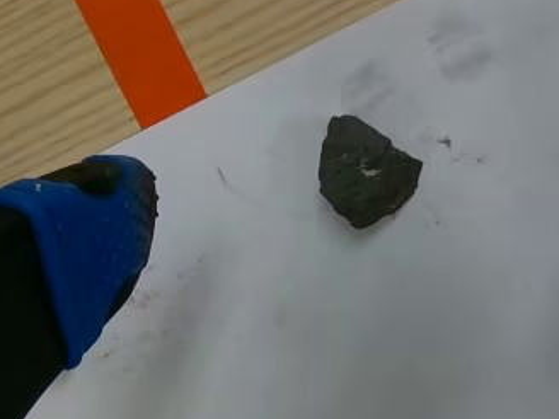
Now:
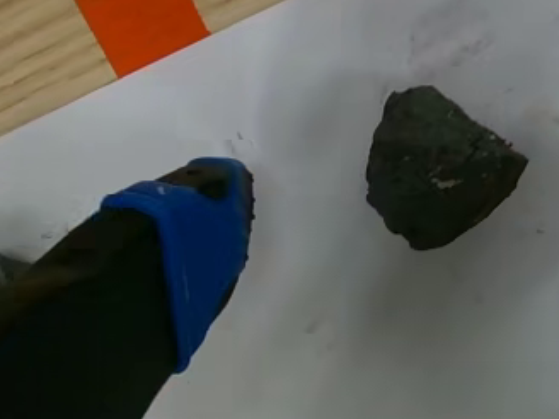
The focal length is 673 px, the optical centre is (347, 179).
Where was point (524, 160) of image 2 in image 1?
[420, 163]
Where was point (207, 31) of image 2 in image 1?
[205, 94]
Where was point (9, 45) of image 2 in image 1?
[63, 110]
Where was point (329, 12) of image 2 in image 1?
[288, 78]
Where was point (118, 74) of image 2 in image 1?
[142, 127]
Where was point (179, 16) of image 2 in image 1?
[187, 85]
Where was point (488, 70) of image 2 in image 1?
[392, 111]
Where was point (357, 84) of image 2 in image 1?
[307, 125]
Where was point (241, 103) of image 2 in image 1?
[228, 142]
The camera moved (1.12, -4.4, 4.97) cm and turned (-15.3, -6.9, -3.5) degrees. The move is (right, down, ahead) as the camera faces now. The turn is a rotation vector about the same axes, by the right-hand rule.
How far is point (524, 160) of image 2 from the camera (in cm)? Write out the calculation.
In image 1: (420, 163)
Lens distortion: small
Without the rotation = (420, 163) rotated by (15.3, 6.9, 3.5) degrees = (516, -17)
Shift in y = -17 - 160 = -177 px
Pixels from centre = -17 - 179 = -196 px
Depth = (focal length × move down - pixels from centre × move ahead) / shift = (673 × (-4.4) - (-196) × 4.97) / (-177) = (-2961.2 - (-974.12)) / (-177) = -1987.08 / (-177) = 11.2 cm
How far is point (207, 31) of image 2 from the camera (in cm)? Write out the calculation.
In image 1: (205, 94)
Lens distortion: small
Without the rotation = (205, 94) rotated by (15.3, 6.9, 3.5) degrees = (292, -103)
Shift in y = -103 - 31 = -134 px
Pixels from centre = -103 - 179 = -282 px
Depth = (focal length × move down - pixels from centre × move ahead) / shift = (673 × (-4.4) - (-282) × 4.97) / (-134) = (-2961.2 - (-1401.54)) / (-134) = -1559.66 / (-134) = 11.6 cm
